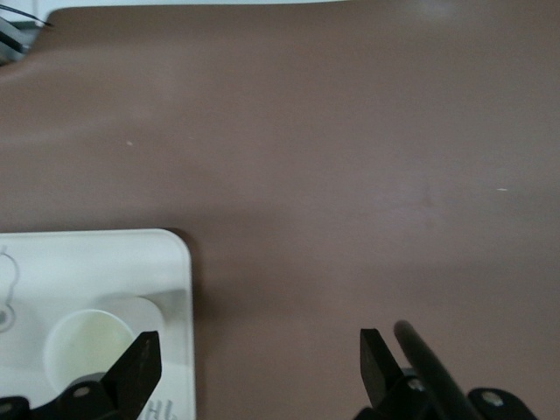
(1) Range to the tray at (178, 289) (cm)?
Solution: 34.1 cm
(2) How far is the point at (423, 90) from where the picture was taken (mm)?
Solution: 341 mm
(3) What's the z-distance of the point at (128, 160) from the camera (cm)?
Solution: 34.9 cm
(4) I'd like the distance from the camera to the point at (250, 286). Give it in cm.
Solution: 34.4 cm
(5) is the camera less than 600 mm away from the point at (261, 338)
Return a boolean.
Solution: True
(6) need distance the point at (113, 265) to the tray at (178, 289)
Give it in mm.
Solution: 73 mm
